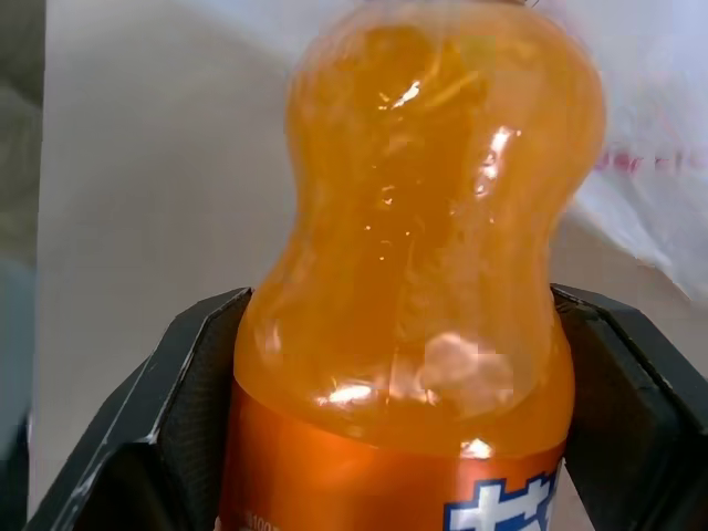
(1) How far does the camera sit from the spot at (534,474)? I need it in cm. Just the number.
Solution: 6.5
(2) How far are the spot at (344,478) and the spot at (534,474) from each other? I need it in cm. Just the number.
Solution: 2.9
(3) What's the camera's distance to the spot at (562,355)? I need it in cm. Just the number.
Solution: 7.0
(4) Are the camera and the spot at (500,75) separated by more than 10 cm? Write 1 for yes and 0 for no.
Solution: 0
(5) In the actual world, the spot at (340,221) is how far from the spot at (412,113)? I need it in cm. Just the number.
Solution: 2.0
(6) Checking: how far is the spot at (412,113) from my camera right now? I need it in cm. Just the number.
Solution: 6.7
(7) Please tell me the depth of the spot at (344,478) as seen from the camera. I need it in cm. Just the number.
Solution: 6.0
